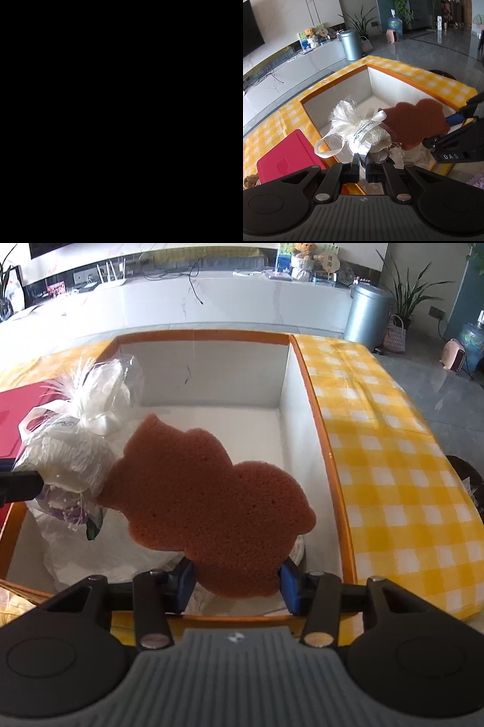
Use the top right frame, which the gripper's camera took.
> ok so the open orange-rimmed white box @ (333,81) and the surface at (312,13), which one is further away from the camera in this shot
The more distant is the surface at (312,13).
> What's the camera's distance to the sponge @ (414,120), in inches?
I'd say 8.3 in.
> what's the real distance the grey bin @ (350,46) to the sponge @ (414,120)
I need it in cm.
Around 165.4 cm.
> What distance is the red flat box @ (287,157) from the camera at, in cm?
Looks like 18.3 cm.
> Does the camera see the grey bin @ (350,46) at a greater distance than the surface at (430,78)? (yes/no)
yes
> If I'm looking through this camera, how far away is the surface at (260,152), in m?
0.357 m from the camera.
